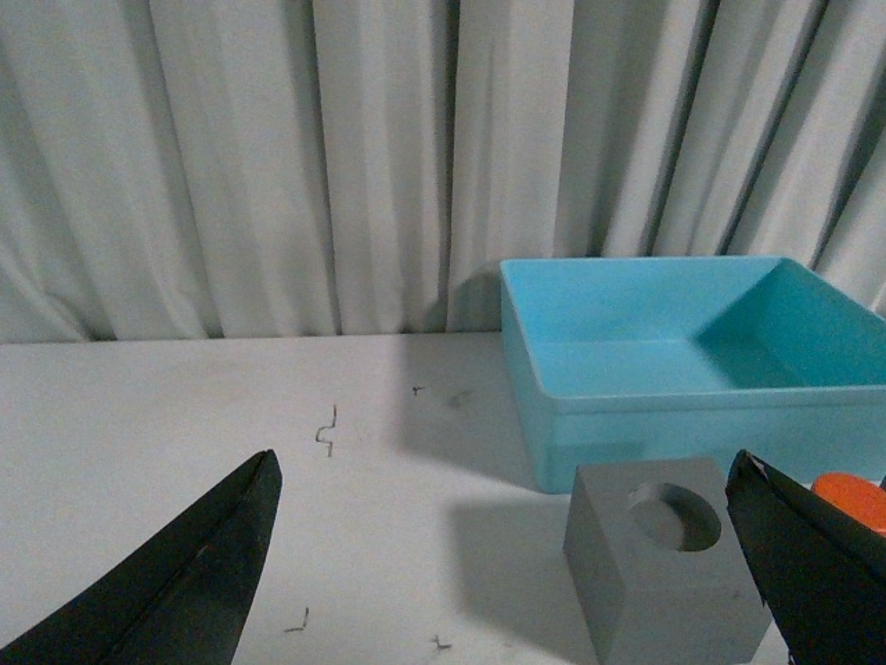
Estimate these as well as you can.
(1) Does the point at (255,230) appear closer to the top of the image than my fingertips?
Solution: Yes.
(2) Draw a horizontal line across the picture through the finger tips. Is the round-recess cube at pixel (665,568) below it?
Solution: Yes.
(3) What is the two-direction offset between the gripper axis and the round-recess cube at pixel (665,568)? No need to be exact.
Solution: 4 inches to the right / 7 inches down.
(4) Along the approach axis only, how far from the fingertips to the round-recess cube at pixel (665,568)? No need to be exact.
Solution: Around 4 inches.
